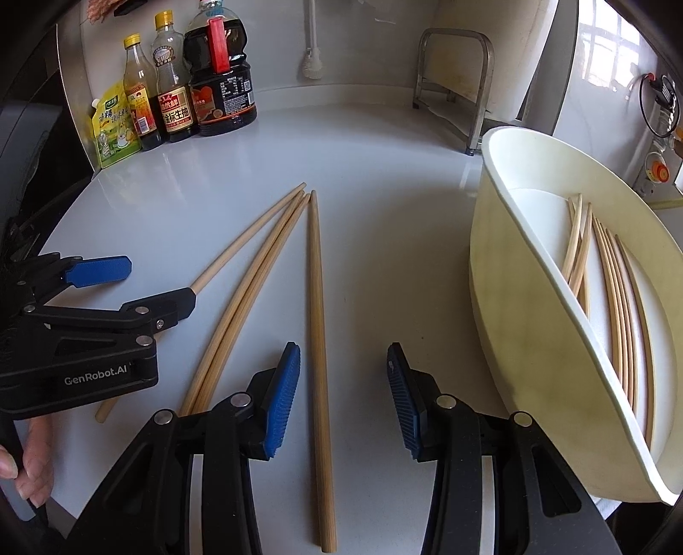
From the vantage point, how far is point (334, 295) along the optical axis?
152 mm

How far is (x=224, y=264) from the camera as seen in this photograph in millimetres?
166

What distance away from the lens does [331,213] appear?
0.195 m

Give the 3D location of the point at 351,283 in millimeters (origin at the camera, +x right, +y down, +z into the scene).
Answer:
(5, -4, 156)

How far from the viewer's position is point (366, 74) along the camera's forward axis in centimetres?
34.8

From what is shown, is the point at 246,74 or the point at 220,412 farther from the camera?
the point at 246,74

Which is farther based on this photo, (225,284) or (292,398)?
(225,284)

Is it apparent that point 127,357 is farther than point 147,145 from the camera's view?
No

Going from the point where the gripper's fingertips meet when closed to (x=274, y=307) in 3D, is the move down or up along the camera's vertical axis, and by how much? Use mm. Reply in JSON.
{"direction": "up", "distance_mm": 27}

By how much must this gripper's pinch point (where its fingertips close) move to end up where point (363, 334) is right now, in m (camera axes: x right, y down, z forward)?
(0.010, -0.014, 0.008)

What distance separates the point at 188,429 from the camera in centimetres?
6.6

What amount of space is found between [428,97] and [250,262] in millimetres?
463

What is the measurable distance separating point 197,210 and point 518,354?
0.253m

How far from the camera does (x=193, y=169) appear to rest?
0.839 feet

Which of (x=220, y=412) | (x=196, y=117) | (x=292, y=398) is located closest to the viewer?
(x=220, y=412)

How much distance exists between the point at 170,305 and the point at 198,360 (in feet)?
0.111

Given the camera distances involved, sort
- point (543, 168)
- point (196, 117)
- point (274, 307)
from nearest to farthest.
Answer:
point (274, 307), point (543, 168), point (196, 117)

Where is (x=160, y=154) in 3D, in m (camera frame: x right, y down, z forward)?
(-0.301, -0.225, 0.311)

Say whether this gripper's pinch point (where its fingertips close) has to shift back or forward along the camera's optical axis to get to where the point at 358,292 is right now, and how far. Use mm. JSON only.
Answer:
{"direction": "forward", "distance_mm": 24}

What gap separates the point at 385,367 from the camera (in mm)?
126

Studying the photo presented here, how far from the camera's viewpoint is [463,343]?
13.3 cm

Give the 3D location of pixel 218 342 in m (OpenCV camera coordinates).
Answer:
(-0.068, 0.028, 0.129)

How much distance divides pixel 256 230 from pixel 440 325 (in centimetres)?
14.2

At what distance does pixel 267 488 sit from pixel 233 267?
0.439 ft

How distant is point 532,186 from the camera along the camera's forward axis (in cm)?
18.4

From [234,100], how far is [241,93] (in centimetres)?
1.7

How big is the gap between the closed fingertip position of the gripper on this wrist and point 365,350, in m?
0.012
